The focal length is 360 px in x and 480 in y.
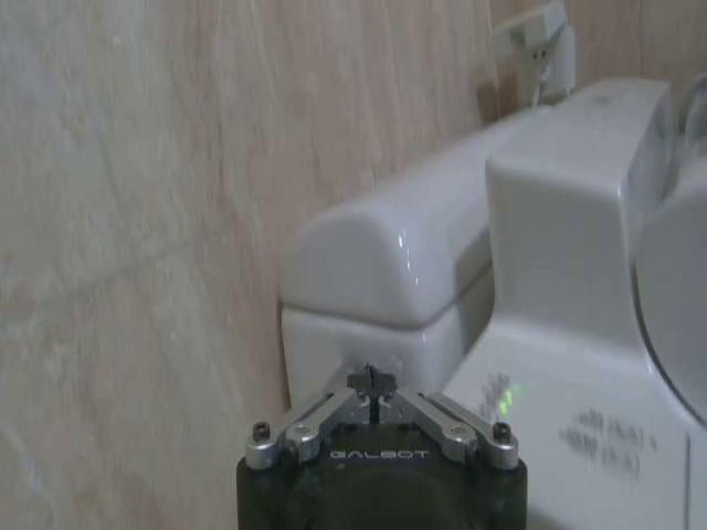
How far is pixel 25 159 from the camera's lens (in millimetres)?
273

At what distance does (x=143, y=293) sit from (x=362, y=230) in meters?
0.20

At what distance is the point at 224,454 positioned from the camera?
37.0 cm

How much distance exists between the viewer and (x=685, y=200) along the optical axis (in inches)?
7.10

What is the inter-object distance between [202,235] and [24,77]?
158 mm

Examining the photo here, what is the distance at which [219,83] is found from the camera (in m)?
0.39

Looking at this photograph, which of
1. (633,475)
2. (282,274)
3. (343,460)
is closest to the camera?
(343,460)

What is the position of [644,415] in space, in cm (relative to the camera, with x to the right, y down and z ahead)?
(15.5, 5.8, 19.1)

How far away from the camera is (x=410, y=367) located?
0.960 feet

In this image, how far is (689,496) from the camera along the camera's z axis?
15.6 cm

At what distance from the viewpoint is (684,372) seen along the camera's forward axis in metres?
0.20

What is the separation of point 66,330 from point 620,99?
1.828 feet

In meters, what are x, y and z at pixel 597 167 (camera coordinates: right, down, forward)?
(0.152, -0.049, 0.224)

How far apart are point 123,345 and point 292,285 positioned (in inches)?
6.09

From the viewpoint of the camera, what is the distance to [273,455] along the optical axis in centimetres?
11.7

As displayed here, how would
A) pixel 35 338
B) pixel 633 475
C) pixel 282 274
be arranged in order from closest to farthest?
pixel 633 475 < pixel 35 338 < pixel 282 274

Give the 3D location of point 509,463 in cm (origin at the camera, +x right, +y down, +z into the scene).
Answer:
(5.1, 4.7, 11.7)

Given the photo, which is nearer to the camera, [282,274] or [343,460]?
[343,460]

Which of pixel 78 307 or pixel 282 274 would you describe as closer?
pixel 78 307

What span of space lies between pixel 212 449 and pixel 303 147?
290mm

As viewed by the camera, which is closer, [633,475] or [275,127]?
[633,475]

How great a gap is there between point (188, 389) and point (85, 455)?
8.5cm

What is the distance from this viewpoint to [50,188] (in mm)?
282
